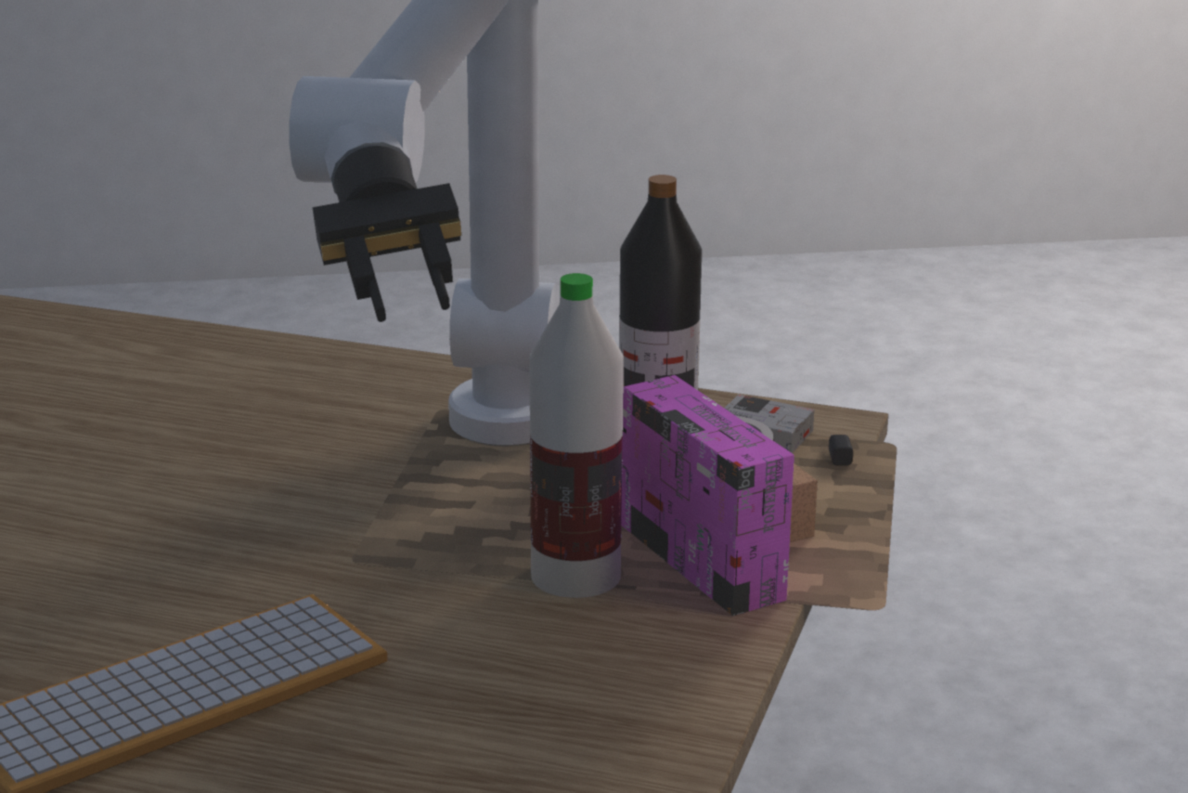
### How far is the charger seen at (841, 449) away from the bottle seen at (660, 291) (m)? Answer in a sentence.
The segment joining the charger seen at (841, 449) and the bottle seen at (660, 291) has a length of 0.3 m.

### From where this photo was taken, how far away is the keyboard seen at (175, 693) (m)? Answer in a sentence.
The keyboard seen at (175, 693) sits 1.7 m from the camera.

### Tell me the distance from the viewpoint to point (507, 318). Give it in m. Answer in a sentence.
Point (507, 318) sits 2.2 m from the camera.

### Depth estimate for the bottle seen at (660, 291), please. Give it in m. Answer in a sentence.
The picture puts the bottle seen at (660, 291) at a depth of 2.1 m.

